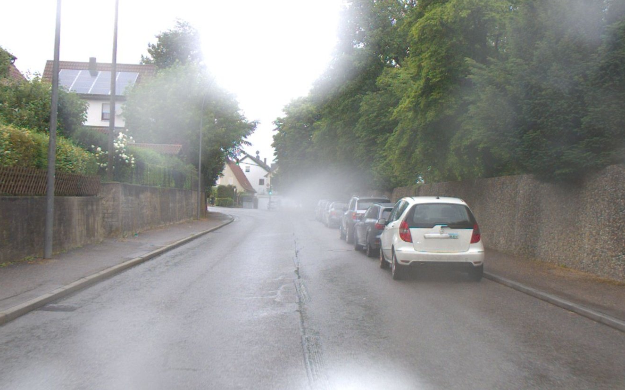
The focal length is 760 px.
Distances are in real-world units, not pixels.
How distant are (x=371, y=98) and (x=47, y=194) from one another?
33.7 meters

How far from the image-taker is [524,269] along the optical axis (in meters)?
16.3

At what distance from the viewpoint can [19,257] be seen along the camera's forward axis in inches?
613

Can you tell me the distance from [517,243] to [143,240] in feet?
38.0

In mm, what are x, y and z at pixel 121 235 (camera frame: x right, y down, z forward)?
(-6399, 1303, 25415)

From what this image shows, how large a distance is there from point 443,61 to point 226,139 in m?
29.0

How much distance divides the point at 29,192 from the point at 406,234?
27.2 feet

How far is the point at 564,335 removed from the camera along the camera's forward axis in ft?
29.1

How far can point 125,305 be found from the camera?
10816 millimetres

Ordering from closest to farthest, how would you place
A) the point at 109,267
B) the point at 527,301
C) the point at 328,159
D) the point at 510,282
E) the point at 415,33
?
the point at 527,301, the point at 510,282, the point at 109,267, the point at 415,33, the point at 328,159

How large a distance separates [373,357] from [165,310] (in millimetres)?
3891

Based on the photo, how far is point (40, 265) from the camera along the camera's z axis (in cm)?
1524

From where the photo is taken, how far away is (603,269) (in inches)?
621

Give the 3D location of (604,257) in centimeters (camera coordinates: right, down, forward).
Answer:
(597, 122, 1573)

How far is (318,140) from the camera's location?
75.2 m

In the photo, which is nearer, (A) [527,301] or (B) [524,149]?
(A) [527,301]

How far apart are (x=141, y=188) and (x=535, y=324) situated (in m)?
21.8

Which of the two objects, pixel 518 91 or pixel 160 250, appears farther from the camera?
pixel 160 250

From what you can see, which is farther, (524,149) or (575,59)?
(524,149)

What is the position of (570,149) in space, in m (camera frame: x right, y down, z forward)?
(5.91, -0.99, 17.59)

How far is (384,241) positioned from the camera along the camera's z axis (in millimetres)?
17709

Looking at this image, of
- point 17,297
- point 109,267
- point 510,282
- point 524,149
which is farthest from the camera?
point 524,149

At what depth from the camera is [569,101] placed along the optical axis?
52.6 feet
